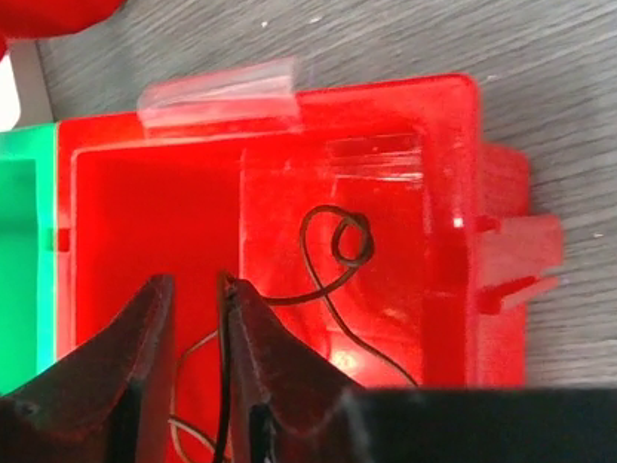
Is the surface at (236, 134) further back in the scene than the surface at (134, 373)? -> Yep
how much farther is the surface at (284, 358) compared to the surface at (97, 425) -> ~3.1 cm
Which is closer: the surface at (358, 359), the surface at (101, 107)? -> The surface at (358, 359)
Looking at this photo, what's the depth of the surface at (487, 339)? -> ~12.9 cm
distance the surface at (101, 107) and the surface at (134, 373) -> ~22.2 cm
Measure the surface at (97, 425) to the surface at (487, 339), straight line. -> ~8.5 cm
